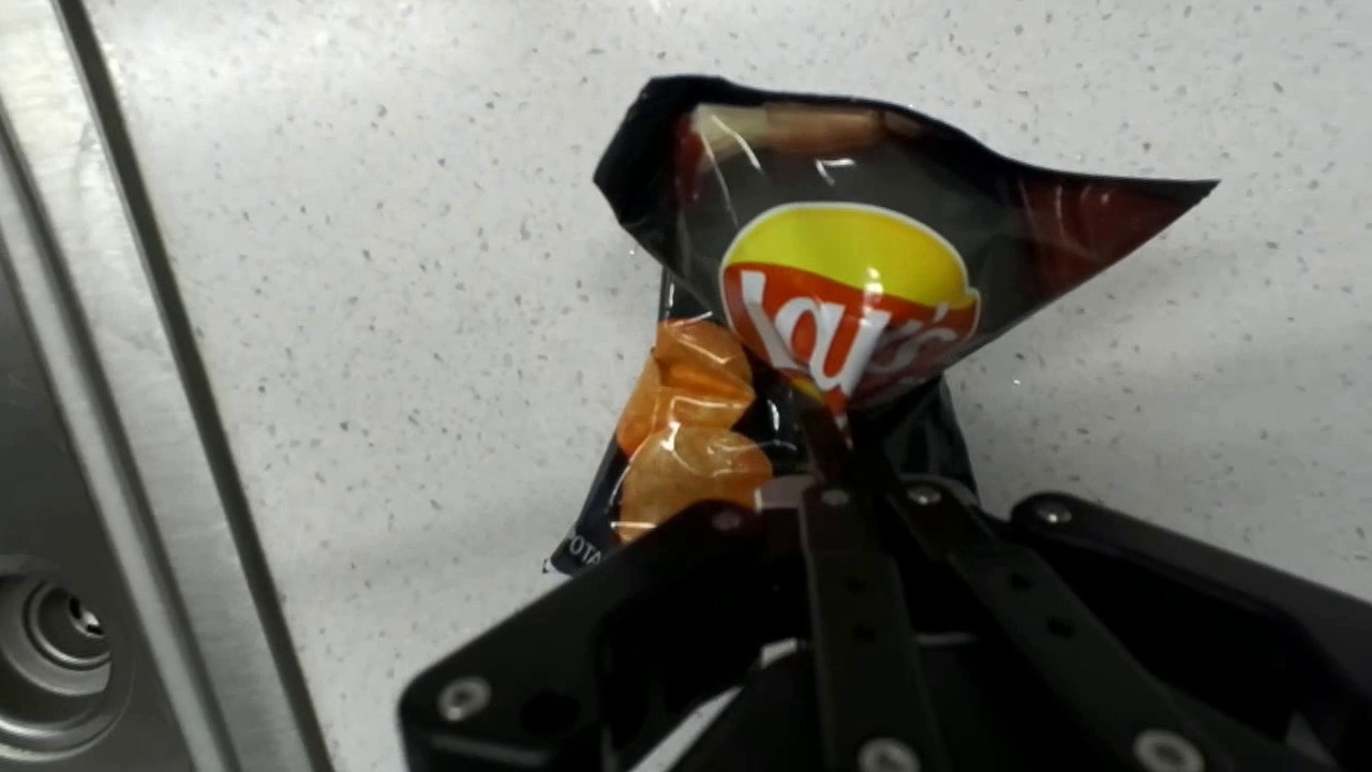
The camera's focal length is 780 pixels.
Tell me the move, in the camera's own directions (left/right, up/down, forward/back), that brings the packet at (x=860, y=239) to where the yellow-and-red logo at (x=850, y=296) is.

0.2 cm left, then 1.0 cm down, then 0.0 cm forward

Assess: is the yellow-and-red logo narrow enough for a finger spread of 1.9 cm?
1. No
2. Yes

1

